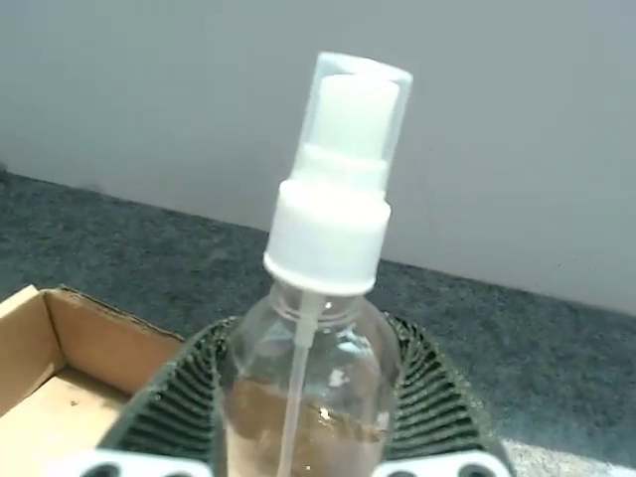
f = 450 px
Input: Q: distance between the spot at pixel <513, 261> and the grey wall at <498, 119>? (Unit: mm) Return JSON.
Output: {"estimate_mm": 89}
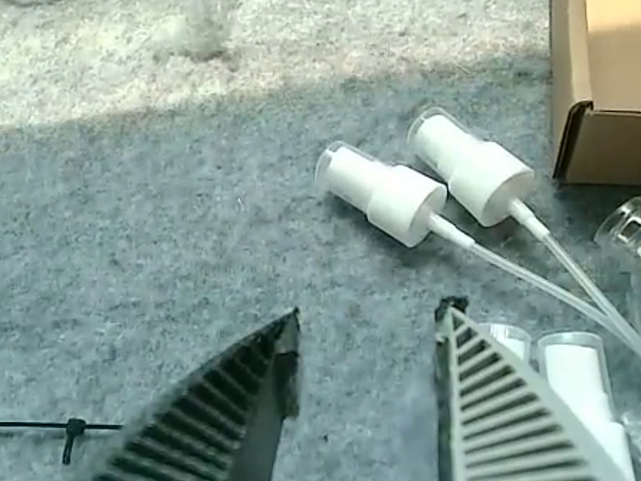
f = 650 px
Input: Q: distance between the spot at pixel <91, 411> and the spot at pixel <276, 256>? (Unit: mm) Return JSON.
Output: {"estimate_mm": 81}
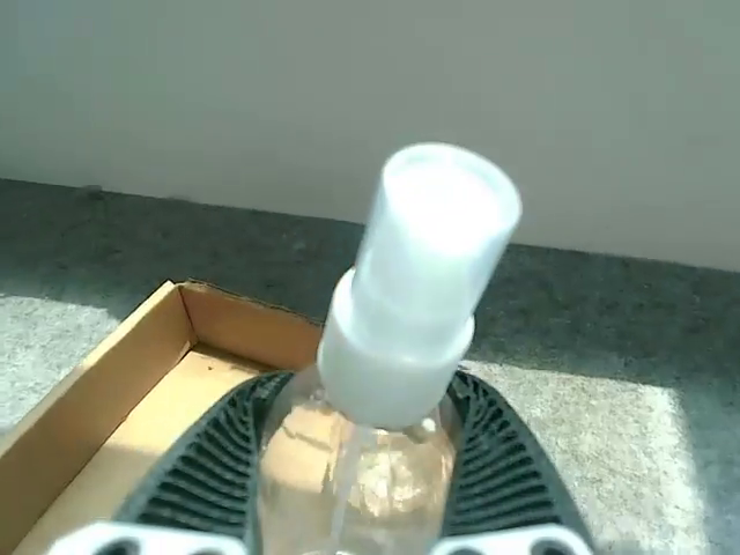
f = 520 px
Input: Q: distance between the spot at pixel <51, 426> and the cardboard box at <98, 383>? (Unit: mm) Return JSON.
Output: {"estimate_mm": 24}
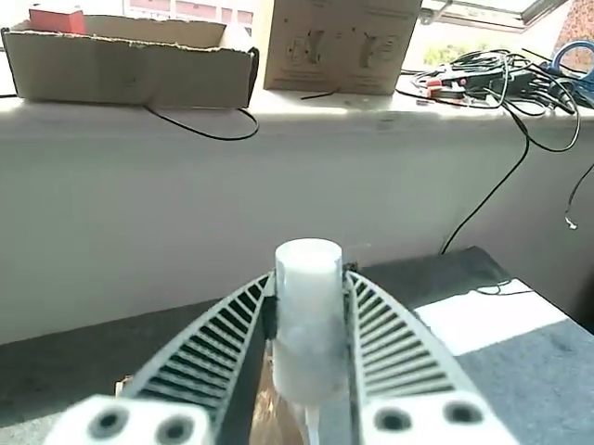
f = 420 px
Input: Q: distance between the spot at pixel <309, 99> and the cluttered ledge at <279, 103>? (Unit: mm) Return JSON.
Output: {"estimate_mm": 43}
